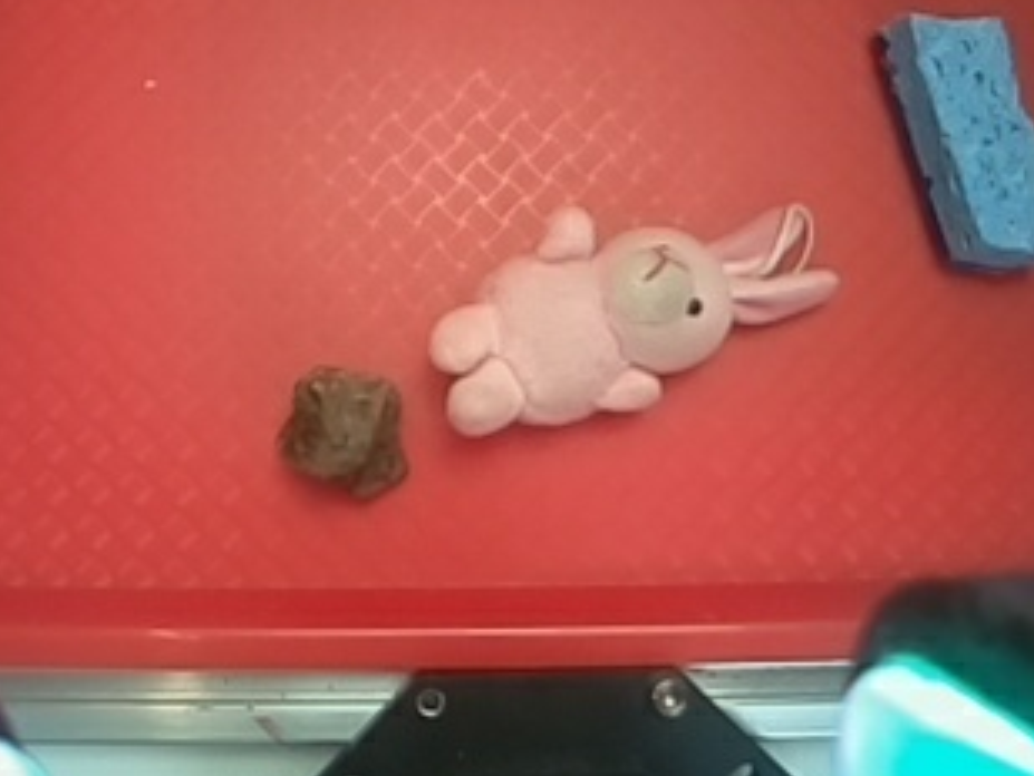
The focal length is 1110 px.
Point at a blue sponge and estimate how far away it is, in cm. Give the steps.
Pixel: (975, 135)
Endpoints: (935, 17), (1017, 269)
Size in pixels = sqrt((1017 - 935)^2 + (269 - 17)^2) = 265 px
Real size ≈ 6.8 cm
Depth = focal length * real size / size in pixels = 1110 * 6.8 / 265 = 28.5 cm
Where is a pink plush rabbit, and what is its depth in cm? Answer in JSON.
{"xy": [593, 326], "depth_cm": 26.8}
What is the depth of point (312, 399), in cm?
28.0
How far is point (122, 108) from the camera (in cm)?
29.2
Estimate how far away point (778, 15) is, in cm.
29.9
